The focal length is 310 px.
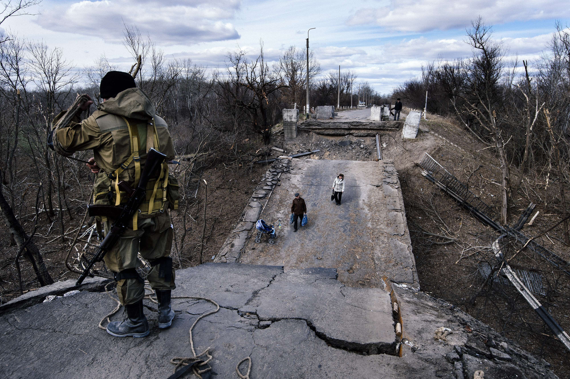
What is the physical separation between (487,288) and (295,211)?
525cm

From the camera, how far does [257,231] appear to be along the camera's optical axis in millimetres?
8758

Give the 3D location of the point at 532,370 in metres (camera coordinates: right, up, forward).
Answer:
(1.79, -1.31, 2.25)

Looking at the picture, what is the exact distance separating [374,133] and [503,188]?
21.8ft

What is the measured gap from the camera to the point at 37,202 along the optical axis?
20.2 feet

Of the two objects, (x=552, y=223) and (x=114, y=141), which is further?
(x=552, y=223)

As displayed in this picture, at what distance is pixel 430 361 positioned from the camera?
235cm

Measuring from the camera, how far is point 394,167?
12.1 m

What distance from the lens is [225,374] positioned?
7.38 ft

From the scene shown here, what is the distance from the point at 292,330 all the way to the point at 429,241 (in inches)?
335

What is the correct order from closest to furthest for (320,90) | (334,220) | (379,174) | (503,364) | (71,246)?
(503,364) < (71,246) < (334,220) < (379,174) < (320,90)

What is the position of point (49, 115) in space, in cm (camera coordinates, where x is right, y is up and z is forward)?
(-812, 256, 1071)

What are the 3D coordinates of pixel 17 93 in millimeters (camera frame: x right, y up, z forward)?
(-7778, 2789, 9023)

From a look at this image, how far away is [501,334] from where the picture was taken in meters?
6.09

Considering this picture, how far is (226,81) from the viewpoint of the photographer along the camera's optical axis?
1695 cm

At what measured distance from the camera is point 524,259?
898cm

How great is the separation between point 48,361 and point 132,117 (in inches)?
75.3

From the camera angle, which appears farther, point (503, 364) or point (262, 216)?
point (262, 216)

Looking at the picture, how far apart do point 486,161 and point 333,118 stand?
853 cm

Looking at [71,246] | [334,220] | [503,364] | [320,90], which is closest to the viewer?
[503,364]

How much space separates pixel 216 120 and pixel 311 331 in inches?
695

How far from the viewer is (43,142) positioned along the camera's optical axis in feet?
49.7

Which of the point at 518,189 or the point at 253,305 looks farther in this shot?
the point at 518,189
